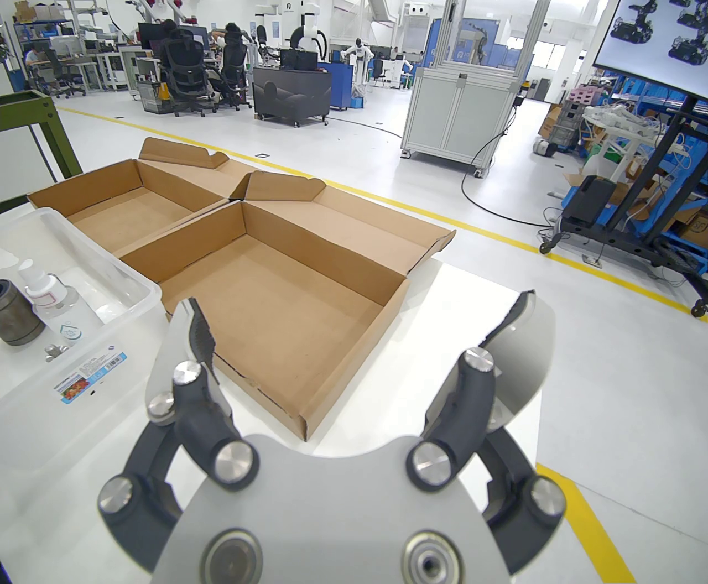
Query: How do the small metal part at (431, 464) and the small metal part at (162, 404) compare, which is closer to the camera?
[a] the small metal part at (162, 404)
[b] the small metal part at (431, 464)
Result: b
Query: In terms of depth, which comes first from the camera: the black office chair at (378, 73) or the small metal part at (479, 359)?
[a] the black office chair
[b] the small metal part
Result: b
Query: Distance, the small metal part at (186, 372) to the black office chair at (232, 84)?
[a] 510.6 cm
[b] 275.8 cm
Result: a
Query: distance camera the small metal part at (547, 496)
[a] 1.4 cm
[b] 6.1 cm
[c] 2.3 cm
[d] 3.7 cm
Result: b
